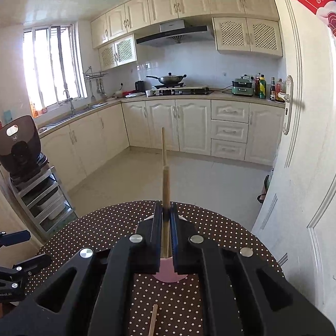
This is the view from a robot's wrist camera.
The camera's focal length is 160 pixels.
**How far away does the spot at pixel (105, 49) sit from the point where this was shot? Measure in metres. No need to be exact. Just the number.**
1.9

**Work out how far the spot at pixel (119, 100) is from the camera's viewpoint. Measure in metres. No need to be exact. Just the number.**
2.0

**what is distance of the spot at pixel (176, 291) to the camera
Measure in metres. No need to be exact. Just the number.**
0.2

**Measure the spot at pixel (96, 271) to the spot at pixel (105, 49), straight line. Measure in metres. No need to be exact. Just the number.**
2.8

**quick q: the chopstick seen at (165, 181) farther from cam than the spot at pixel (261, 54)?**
no

